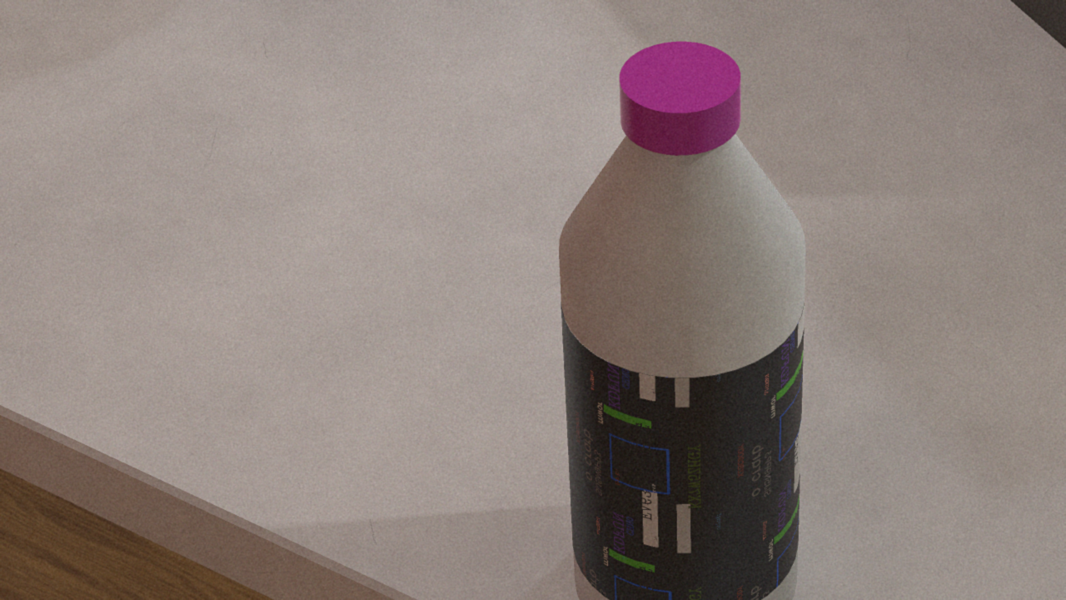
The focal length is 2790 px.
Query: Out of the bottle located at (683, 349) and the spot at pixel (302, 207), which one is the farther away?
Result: The spot at pixel (302, 207)
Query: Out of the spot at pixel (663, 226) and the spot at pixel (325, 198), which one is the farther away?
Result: The spot at pixel (325, 198)
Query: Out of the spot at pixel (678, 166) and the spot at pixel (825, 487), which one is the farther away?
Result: The spot at pixel (825, 487)
